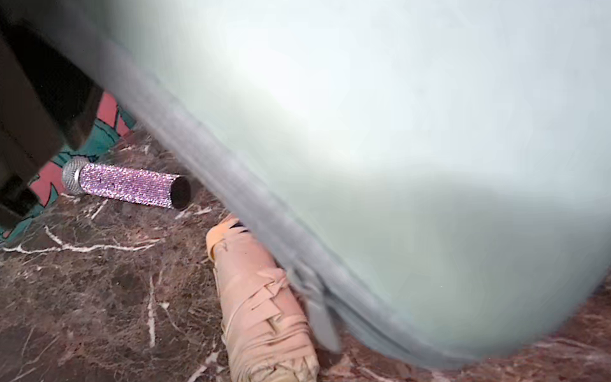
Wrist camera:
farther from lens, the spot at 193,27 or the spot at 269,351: spot at 269,351
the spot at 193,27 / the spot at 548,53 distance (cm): 5.4
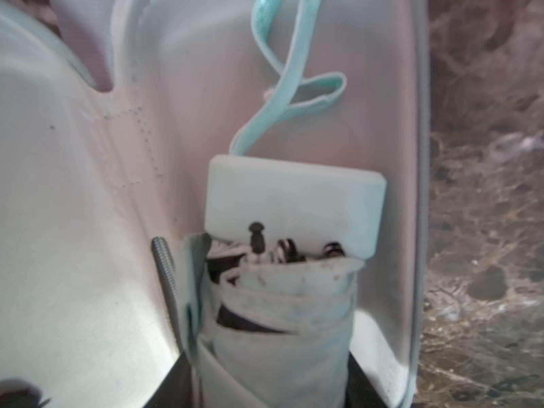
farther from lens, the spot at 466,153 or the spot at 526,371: spot at 526,371
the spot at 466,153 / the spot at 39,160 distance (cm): 16.3
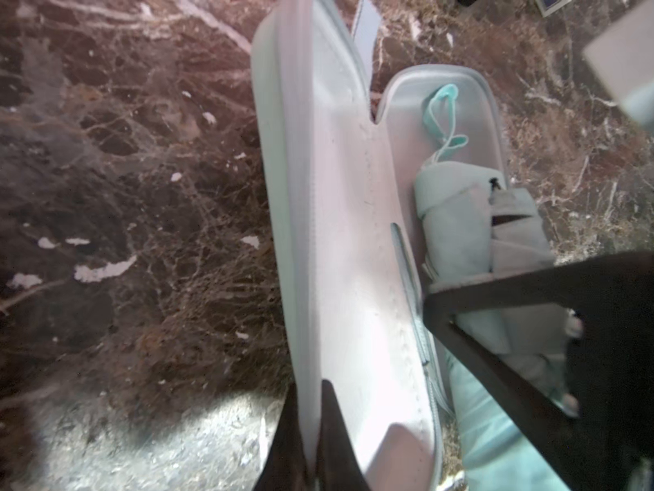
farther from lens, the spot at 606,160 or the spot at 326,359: spot at 606,160
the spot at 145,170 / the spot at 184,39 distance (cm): 5.5
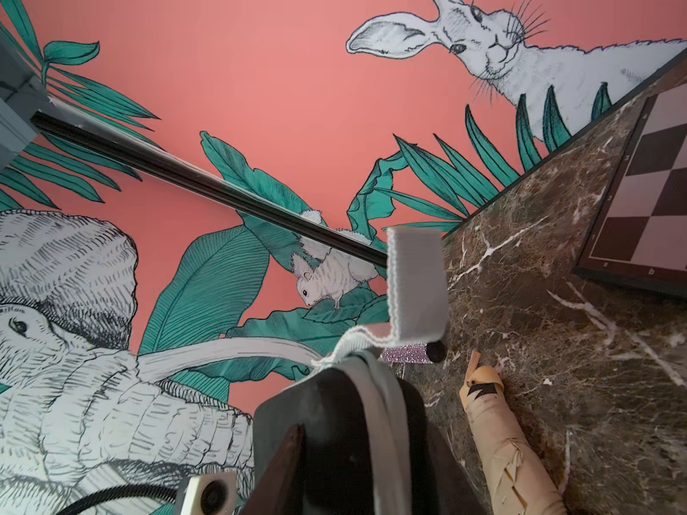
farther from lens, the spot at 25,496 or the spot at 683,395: spot at 25,496
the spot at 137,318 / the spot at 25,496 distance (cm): 30.3
